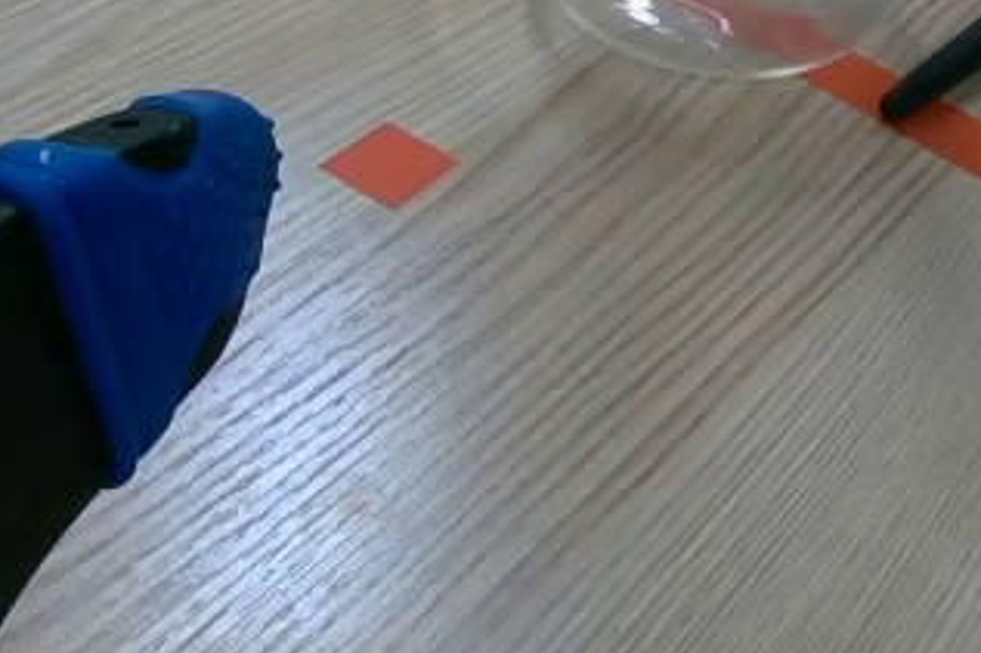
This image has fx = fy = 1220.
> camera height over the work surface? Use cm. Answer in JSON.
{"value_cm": 16.8}
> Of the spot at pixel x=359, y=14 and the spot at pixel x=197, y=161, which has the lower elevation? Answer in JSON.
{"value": "spot at pixel x=359, y=14"}
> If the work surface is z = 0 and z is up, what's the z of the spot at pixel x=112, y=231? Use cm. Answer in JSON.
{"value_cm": 10.1}
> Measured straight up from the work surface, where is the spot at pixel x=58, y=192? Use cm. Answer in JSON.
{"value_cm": 10.6}
